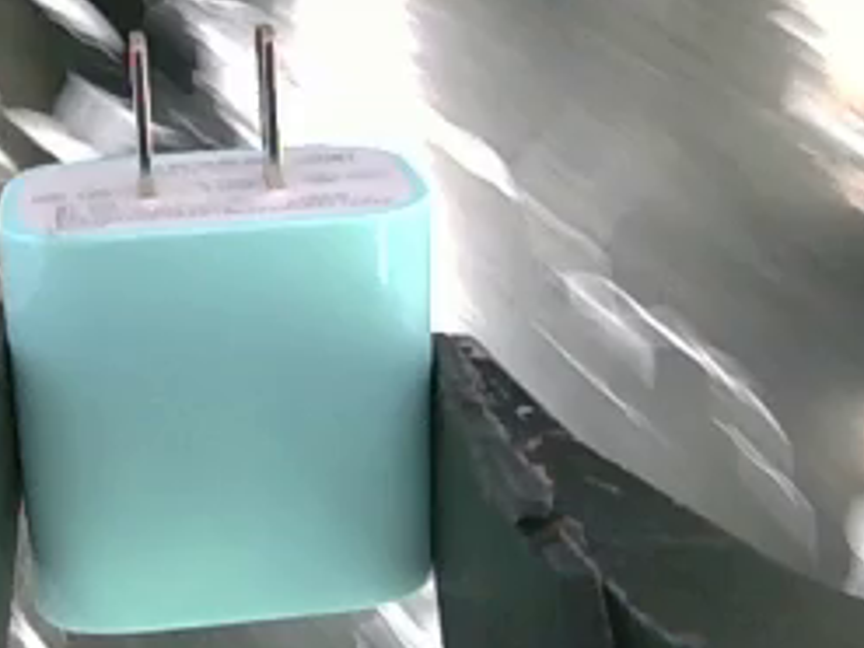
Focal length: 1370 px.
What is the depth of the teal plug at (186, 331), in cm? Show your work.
Actual size ≈ 3.9 cm
Opposite edges: (12, 341), (427, 318)
Size in the image = √((427 - 12)² + (341 - 318)²) = 416 px
Depth = focal length × actual size / size in the image = 1370 × 3.9 / 416 = 12.8 cm
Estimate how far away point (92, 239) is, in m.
0.123
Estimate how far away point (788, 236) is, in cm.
23.5
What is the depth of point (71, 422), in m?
0.127
